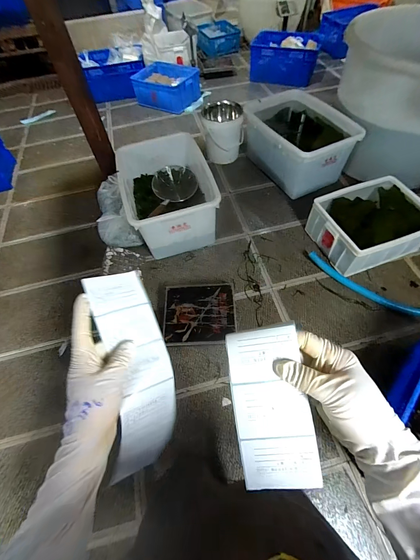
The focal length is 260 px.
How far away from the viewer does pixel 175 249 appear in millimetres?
1519

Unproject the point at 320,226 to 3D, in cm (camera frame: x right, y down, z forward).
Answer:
(61.5, -30.0, 145.8)

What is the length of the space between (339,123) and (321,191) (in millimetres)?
413

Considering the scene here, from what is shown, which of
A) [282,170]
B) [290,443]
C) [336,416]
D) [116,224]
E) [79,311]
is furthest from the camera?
[282,170]

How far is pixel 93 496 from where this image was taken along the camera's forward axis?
26.4 centimetres

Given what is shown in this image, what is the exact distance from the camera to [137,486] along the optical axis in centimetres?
100.3

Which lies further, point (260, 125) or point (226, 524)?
point (260, 125)

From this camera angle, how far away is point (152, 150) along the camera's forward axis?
67.15 inches

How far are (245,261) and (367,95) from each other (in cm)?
143.1

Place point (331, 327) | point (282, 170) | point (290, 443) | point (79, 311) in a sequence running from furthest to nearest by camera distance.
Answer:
point (282, 170) → point (331, 327) → point (79, 311) → point (290, 443)

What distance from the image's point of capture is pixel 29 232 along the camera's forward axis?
1.780 m

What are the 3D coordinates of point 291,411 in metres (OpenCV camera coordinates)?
(0.079, 0.127, 0.252)

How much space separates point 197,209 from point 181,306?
496 mm

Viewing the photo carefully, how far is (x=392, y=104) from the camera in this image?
1.729 metres

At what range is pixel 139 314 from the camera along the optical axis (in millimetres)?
343

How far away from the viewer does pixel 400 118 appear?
1.765 m

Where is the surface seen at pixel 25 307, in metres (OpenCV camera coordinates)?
(-1.046, 0.153, 1.484)

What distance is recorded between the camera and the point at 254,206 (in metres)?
1.786

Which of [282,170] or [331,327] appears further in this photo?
[282,170]

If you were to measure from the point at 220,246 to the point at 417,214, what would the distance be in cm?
109.6

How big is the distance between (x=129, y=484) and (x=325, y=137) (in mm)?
2614

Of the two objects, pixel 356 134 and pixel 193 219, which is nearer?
pixel 193 219

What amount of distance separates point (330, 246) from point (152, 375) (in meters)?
1.389
